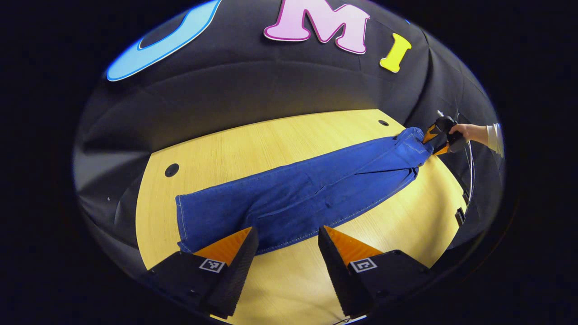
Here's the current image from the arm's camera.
[request] What is the direct line distance between the spot at pixel column 315, row 71 and the spot at pixel column 264, row 196, in mm?
[reply] Approx. 411mm.
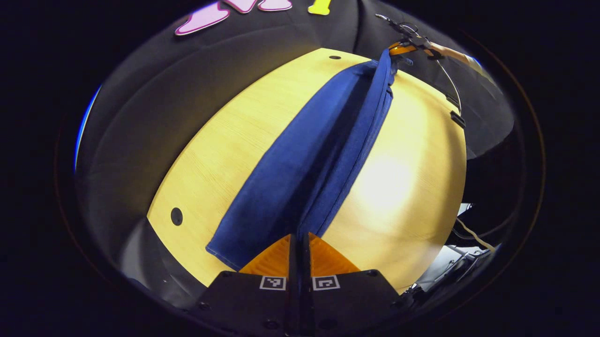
[request] What is the direct line distance between the round yellow table at column 220, row 140 and the spot at pixel column 204, row 226, in mm?
[reply] Approx. 247mm.
